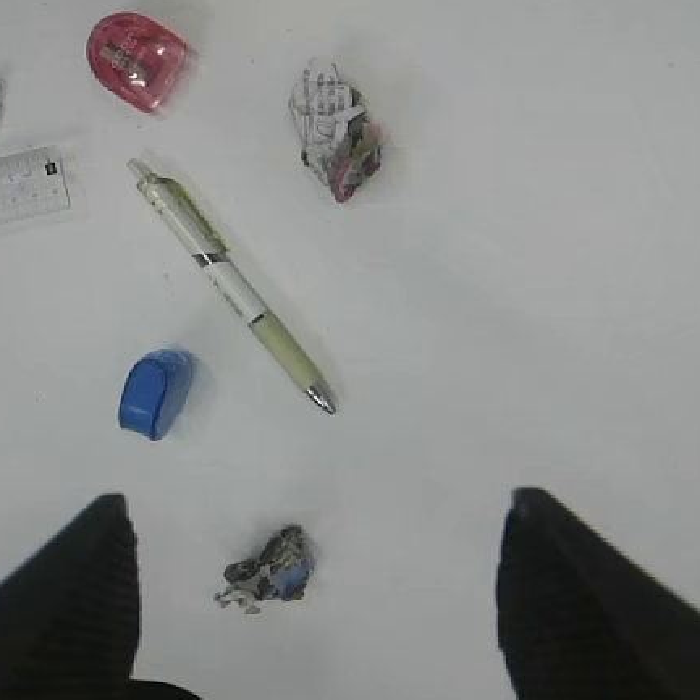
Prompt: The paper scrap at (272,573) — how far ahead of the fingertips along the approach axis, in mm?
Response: 173 millimetres.

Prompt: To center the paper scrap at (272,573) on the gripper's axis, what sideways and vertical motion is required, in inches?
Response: Left: 0.6 inches, down: 6.2 inches.

